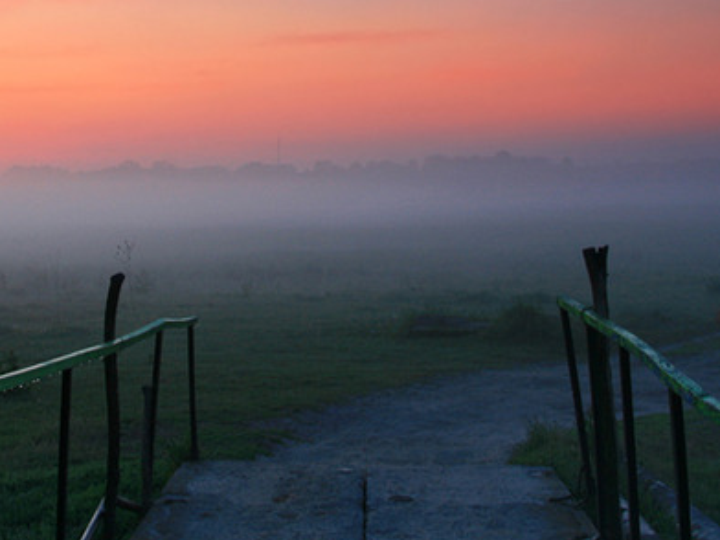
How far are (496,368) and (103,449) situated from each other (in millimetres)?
10195

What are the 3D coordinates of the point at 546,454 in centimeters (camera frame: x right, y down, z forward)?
(150, 149, 920)

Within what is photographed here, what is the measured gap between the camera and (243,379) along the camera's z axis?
59.7 feet

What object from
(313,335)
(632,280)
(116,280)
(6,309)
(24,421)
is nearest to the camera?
(116,280)

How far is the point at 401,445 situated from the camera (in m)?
12.7

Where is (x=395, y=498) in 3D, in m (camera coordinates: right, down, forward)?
(0.21, 1.34, 6.70)

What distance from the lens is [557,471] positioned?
25.3ft

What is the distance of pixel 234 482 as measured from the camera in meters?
7.17

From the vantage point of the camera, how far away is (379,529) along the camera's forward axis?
19.9 feet

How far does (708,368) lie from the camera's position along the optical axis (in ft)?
72.6

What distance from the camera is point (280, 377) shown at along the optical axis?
18.4 m

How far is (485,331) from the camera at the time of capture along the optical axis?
25444 mm

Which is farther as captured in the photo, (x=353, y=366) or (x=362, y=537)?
(x=353, y=366)

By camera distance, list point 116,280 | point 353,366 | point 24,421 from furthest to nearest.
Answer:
point 353,366
point 24,421
point 116,280

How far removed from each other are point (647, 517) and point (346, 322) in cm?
2275

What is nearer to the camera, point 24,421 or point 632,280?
point 24,421

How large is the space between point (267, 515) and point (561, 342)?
58.8 feet

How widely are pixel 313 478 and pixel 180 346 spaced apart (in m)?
17.2

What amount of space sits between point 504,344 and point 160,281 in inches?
1290

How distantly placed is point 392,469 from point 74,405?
367 inches

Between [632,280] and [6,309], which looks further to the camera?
[632,280]

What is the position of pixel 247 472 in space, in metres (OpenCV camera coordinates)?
(-0.74, 1.33, 7.44)

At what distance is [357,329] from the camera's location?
2699 centimetres
